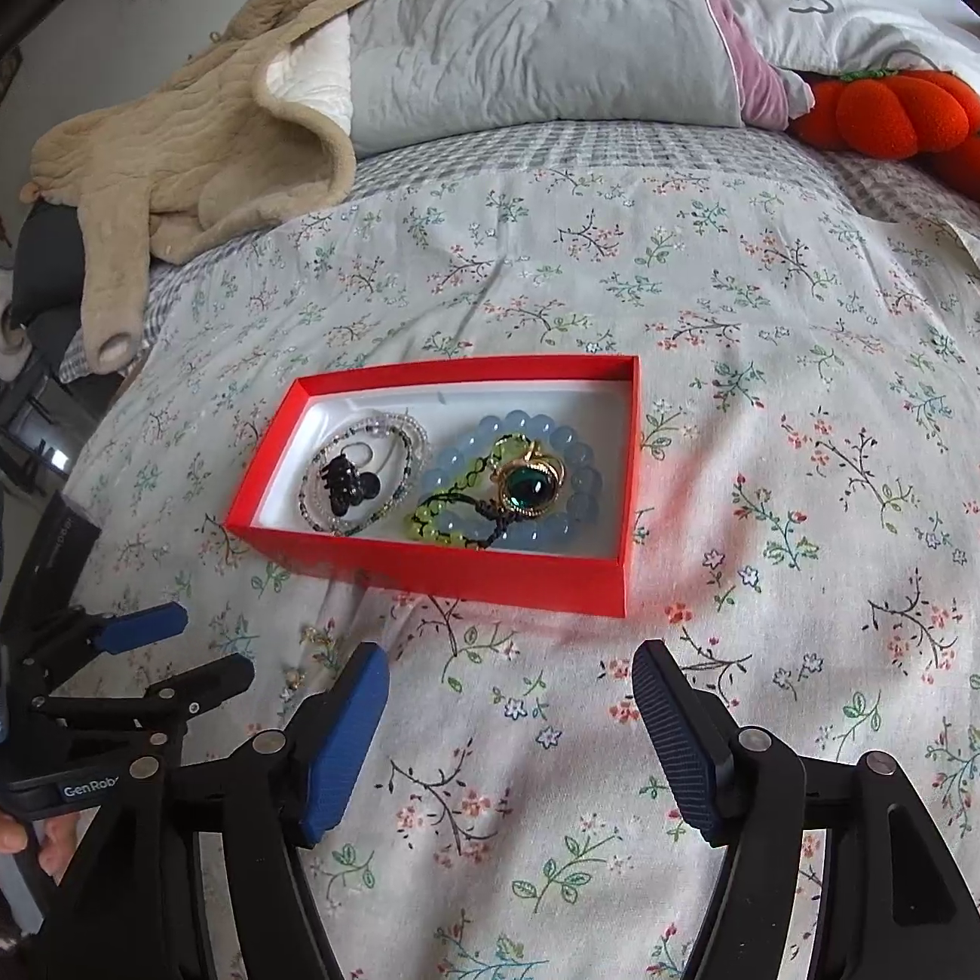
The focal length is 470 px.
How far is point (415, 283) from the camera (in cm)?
36.5
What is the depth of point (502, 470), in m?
0.160
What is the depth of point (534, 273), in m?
0.325
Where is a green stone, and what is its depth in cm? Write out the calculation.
Location: (532, 488)
Endpoints: (503, 488), (558, 488)
Span in pixels = 558 - 503 = 55 px
True span ≈ 1.9 cm
Depth = focal length · true span / span in pixels = 470 · 1.9 / 55 = 16.2 cm
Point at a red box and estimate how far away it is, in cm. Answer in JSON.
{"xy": [570, 583], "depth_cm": 15.8}
